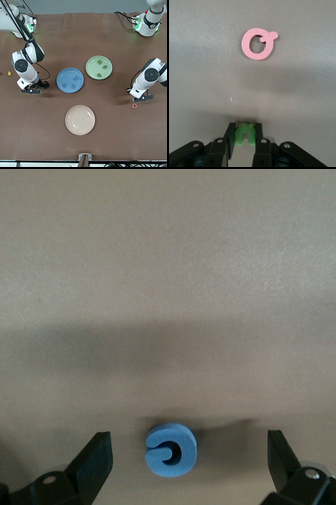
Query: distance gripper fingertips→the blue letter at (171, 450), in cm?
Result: 1.4 cm.
